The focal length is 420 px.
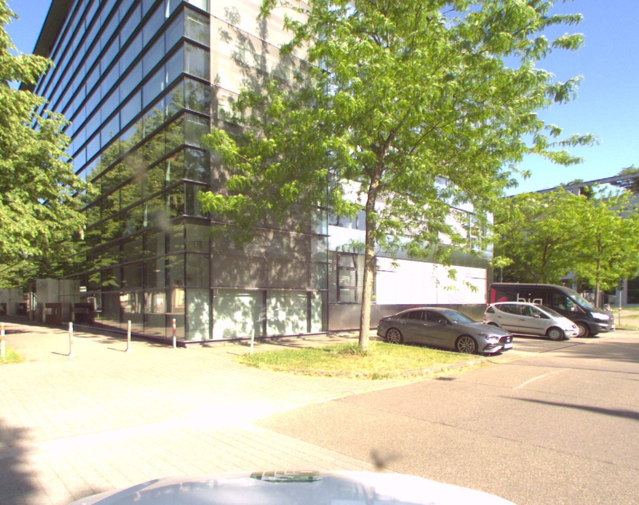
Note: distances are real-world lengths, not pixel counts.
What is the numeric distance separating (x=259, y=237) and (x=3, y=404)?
26.9 ft

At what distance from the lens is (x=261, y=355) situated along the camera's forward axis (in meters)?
10.8

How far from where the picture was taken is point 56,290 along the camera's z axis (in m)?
24.9

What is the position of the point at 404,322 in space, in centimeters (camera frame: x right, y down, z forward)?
(298, 250, 1530)

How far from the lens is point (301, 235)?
53.2 feet

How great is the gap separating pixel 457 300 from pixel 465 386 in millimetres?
17706

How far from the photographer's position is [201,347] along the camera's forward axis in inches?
491

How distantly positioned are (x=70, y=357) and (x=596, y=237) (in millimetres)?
29980

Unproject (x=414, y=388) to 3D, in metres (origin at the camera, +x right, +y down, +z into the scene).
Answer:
(1.85, 2.65, 8.27)

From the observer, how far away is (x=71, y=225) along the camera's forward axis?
14.0m

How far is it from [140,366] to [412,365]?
6495 mm

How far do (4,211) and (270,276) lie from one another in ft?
26.4

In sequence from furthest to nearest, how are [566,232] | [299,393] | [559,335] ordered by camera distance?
[566,232] > [559,335] > [299,393]

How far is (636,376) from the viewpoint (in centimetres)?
989

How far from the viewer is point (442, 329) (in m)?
14.2

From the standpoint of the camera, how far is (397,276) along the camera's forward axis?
70.5 feet

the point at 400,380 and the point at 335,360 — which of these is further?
the point at 335,360

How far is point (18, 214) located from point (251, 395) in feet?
29.1

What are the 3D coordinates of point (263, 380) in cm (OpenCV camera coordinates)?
(-116, 258, 836)

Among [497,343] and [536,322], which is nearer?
[497,343]

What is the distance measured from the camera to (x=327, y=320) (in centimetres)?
1713

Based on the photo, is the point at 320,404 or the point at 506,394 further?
the point at 506,394

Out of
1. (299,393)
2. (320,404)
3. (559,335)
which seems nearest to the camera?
(320,404)
